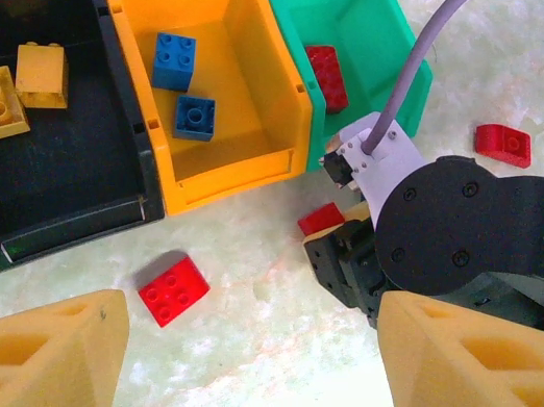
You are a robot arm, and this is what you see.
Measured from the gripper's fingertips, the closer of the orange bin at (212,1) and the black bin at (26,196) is the black bin.
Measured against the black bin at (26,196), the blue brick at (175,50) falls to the right in the image.
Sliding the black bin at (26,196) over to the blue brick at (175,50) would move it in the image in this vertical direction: up.
